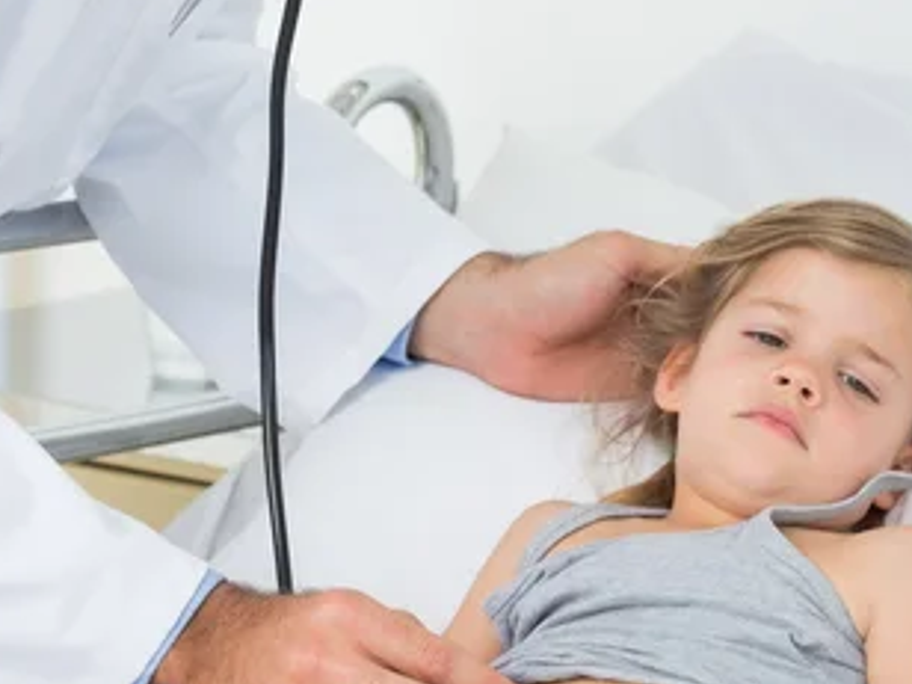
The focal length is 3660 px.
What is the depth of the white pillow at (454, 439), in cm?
175.0
